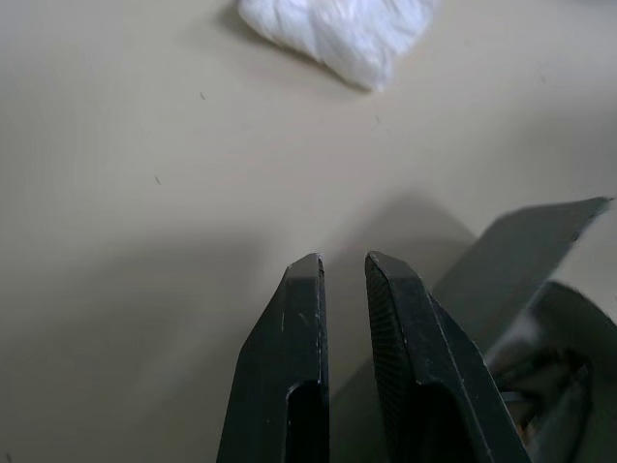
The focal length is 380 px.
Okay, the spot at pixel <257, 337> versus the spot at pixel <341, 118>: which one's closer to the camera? The spot at pixel <257, 337> is closer.
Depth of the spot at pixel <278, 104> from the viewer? Close to 15.1 cm.
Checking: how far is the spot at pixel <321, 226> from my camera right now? It's about 13.9 cm away.
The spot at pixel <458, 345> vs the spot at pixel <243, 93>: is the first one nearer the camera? yes
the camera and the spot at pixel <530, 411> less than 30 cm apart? yes
